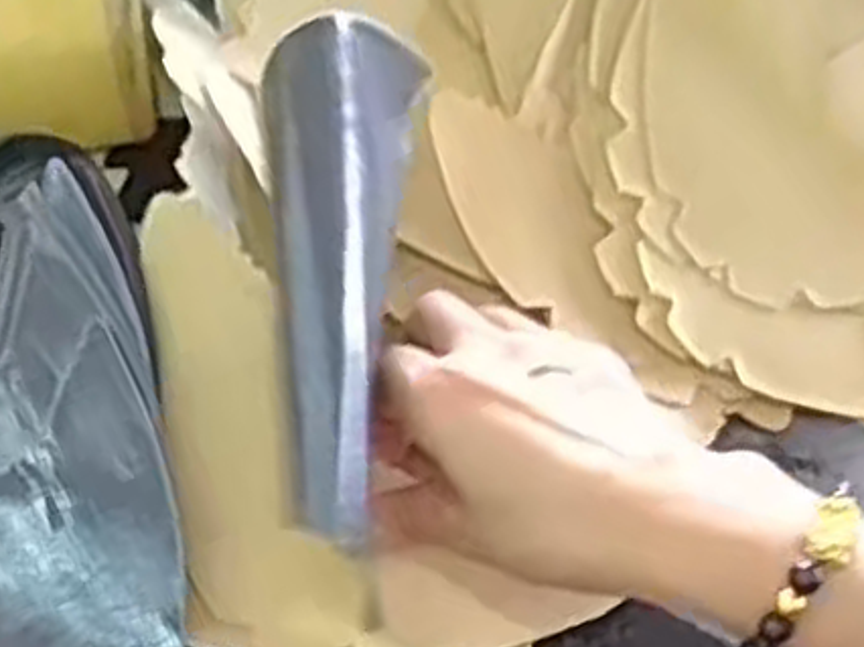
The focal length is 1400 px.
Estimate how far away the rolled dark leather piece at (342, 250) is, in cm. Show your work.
Edges: (359, 16), (296, 521)
Actual size ≈ 15.9 cm
Size in the image = √((359 - 296)² + (521 - 16)²) = 509 px
Depth = focal length · actual size / size in the image = 1400 · 15.9 / 509 = 43.7 cm
